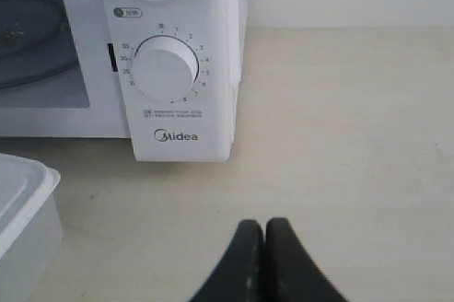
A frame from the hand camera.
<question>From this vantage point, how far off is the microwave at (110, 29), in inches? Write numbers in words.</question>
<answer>twelve inches</answer>
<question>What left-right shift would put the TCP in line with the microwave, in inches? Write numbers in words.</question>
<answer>four inches left</answer>
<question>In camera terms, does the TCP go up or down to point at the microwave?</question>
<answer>up</answer>
